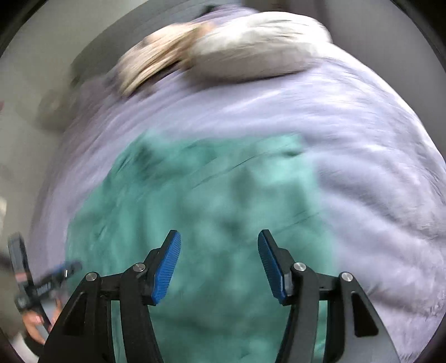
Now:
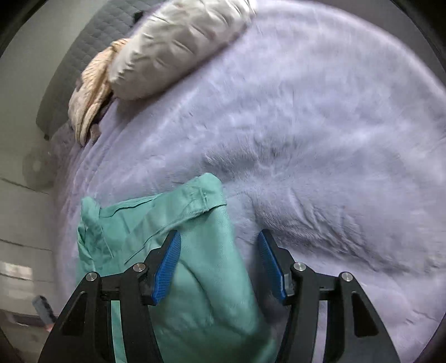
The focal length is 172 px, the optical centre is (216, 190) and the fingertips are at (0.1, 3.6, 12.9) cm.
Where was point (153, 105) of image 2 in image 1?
[228, 88]
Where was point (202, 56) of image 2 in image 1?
[282, 71]
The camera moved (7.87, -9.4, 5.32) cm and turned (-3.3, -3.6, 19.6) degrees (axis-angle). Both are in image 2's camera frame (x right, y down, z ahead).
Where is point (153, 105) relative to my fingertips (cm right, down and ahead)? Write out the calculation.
Match in image 1: (228, 88)
Lens distortion: too large to triangulate
Depth by eye ~ 25.4 cm
Right of the camera ~ -10.9 cm
Down from the camera ~ -14.5 cm
From the fingertips = (right, down, depth) - fingertips = (-10.9, -14.5, 25.4) - (0.1, 3.6, 12.9) = (-11.0, -18.1, 12.5) cm
Between the fingers? no
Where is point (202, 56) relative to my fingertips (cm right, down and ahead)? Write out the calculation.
Match in image 1: (282, 71)
Lens distortion: too large to triangulate
Depth by eye ~ 18.4 cm
Right of the camera ~ -2.0 cm
Down from the camera ~ -18.5 cm
From the fingertips = (right, down, depth) - fingertips = (-2.0, -18.5, 18.4) - (0.1, 3.6, 12.9) = (-2.1, -22.1, 5.5) cm
Between the fingers? no
